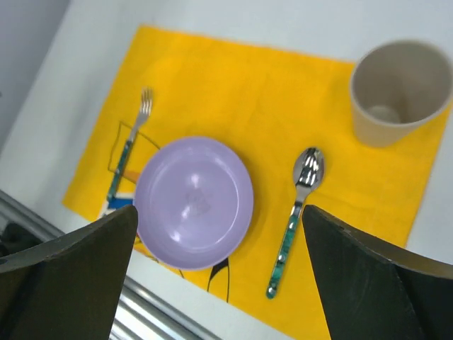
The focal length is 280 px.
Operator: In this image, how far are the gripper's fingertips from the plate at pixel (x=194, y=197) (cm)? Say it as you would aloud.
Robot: twenty-nine centimetres
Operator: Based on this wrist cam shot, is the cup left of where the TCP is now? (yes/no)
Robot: no
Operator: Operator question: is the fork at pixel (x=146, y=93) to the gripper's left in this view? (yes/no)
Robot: yes
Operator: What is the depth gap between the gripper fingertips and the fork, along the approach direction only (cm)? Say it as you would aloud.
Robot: thirty-six centimetres
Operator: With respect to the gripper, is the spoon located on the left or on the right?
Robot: right
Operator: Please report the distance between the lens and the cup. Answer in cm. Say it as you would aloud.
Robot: thirty-two centimetres
